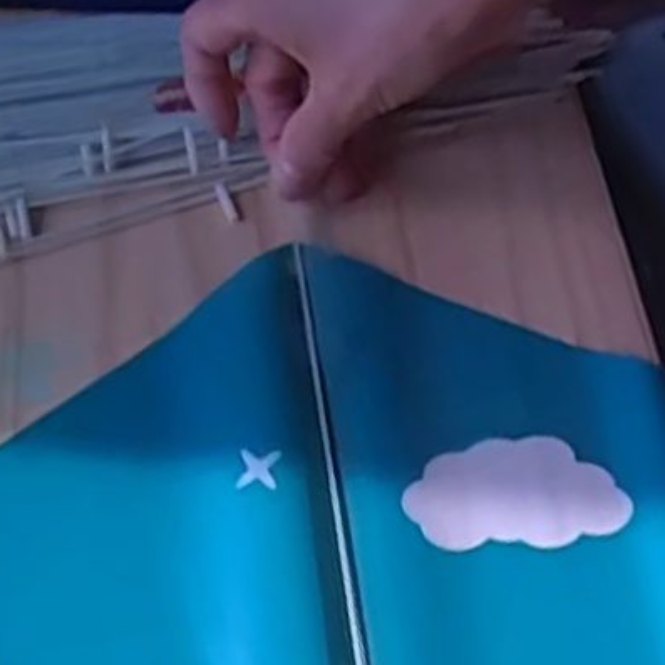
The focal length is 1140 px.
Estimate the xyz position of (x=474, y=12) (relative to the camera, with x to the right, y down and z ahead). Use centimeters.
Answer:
(4.3, -9.8, 35.3)

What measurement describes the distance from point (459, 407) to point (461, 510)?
0.04 meters

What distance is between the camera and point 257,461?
0.37 meters

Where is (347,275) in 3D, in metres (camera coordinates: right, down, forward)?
(0.005, -0.021, 0.414)

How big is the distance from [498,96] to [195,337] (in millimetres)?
164

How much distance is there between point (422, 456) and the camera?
1.249 feet

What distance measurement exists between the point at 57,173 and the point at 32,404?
9.8cm

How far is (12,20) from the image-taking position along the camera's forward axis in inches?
19.44

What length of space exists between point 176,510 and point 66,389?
0.07 metres

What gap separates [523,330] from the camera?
0.41 m

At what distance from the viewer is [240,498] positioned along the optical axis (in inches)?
14.51

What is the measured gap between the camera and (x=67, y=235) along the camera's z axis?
433 millimetres

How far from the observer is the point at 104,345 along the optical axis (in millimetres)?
413

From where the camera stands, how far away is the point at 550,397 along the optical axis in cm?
39.3

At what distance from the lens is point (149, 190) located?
0.44 metres

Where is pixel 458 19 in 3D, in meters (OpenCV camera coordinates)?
(0.038, -0.096, 0.353)

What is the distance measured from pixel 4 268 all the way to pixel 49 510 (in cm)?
10.5
